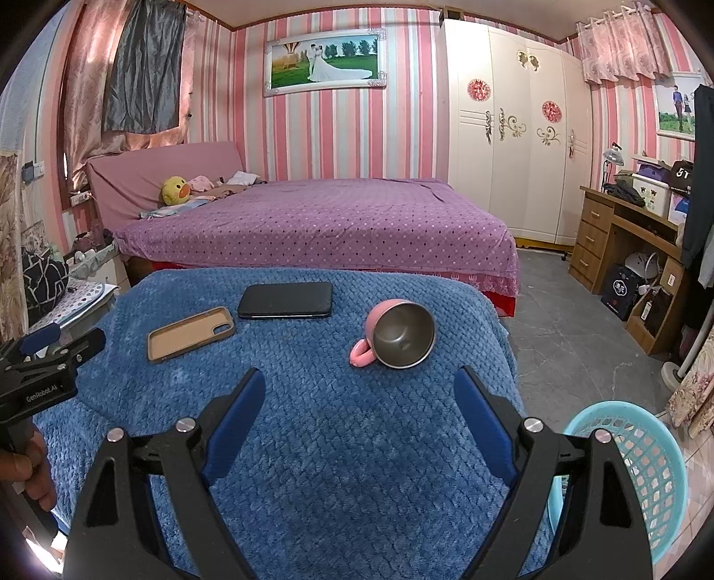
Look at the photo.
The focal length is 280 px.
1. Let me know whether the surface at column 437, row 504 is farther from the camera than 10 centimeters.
yes
